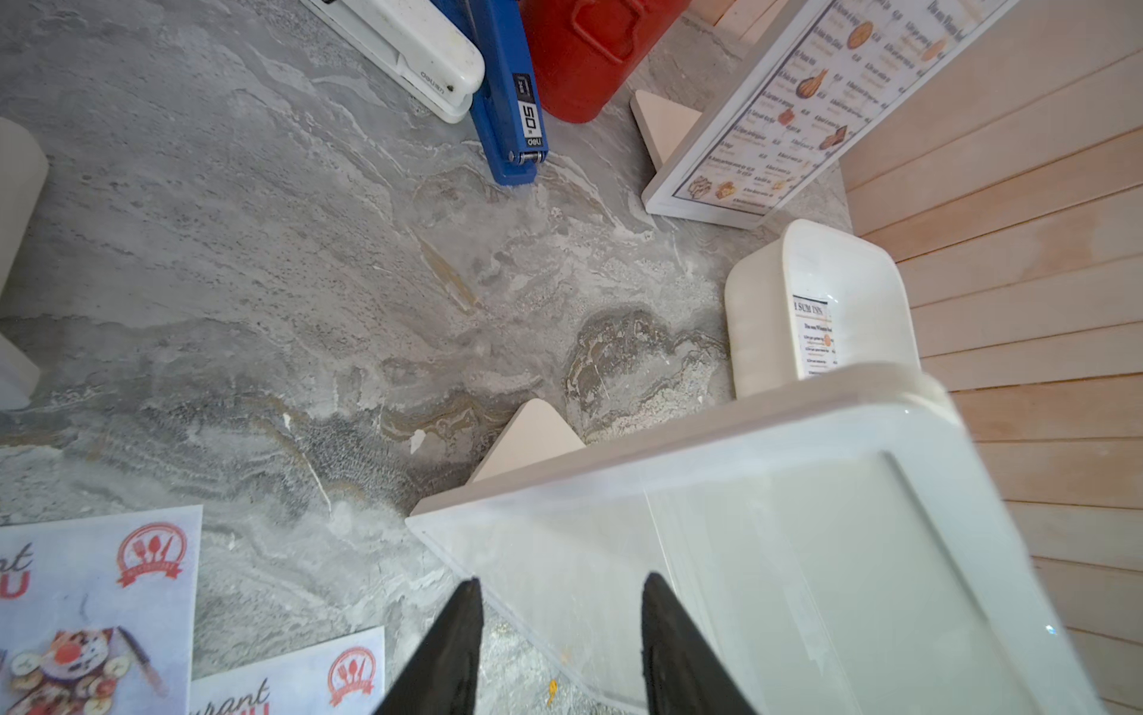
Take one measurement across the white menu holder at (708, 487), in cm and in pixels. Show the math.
Actual size ≈ 20.7 cm
Opposite edges: (420, 539), (1020, 539)
Apparent size = 1020 - 420 = 600 px
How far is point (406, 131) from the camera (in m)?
0.24
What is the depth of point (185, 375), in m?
0.17
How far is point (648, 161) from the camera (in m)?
0.35
